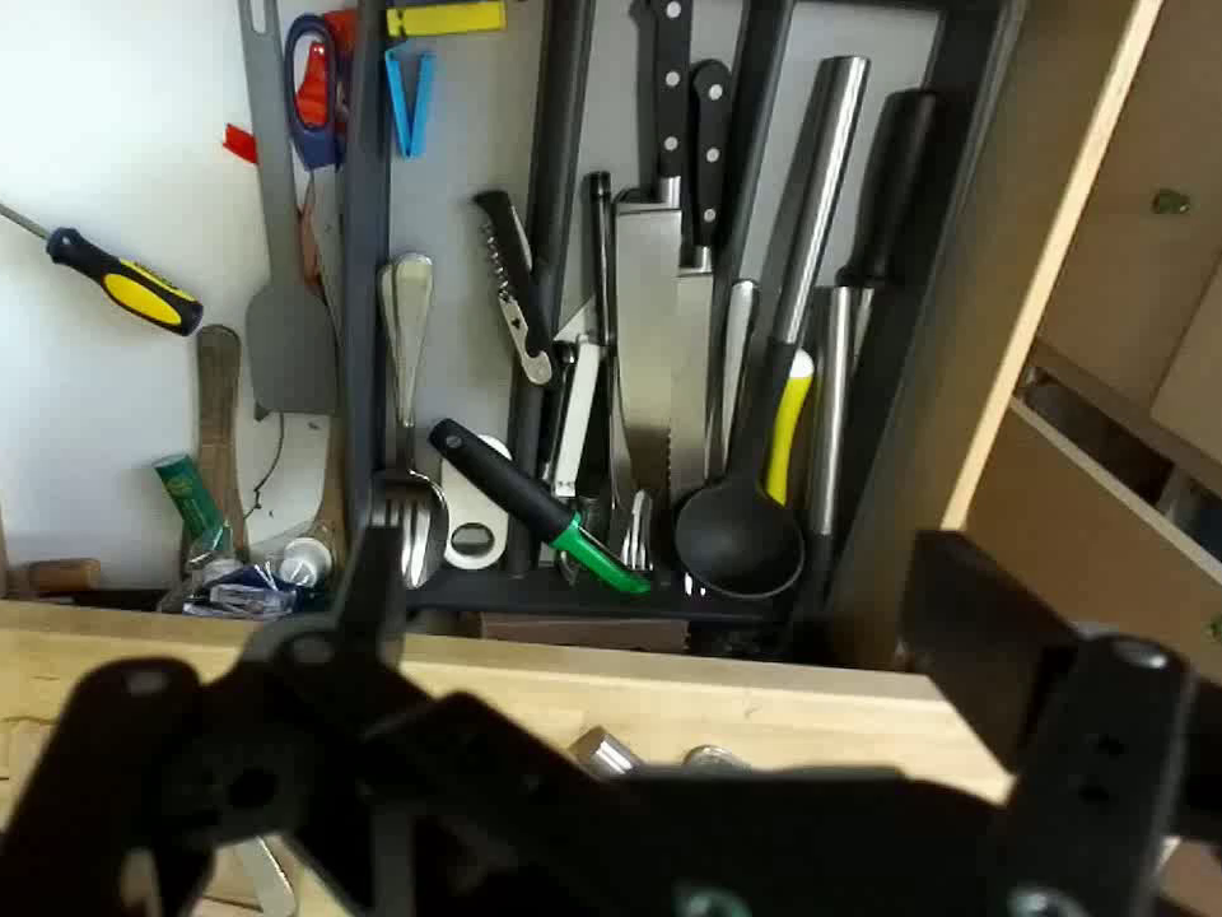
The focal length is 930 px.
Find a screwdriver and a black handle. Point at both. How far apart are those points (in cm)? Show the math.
Screwdriver: pixel (136, 288), depth ≈ 55.8 cm
Black handle: pixel (486, 469), depth ≈ 60.0 cm
Offset across the image ≈ 23.6 cm
Depth offset = 60.0 - 55.8 = 4.2 cm
Distance = sqrt(offset across the image^2 + depth offset^2) = sqrt(23.6^2 + 4.2^2) = 24.0 cm
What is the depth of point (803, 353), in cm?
56.4
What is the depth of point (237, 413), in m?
0.618
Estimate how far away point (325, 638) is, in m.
0.117
